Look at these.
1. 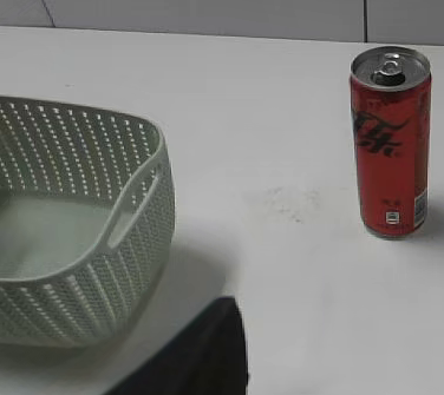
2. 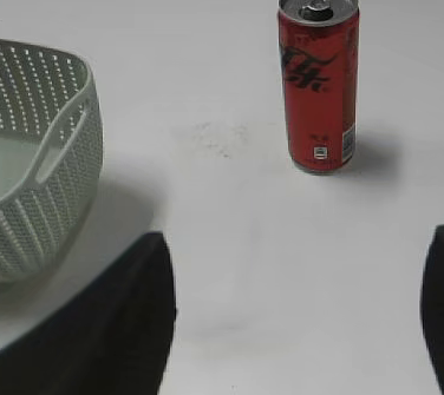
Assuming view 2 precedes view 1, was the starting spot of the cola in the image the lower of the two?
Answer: no
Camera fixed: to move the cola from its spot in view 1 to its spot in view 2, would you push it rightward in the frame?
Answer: no
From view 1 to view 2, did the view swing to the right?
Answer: yes
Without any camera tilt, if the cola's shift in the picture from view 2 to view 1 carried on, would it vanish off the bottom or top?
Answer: bottom
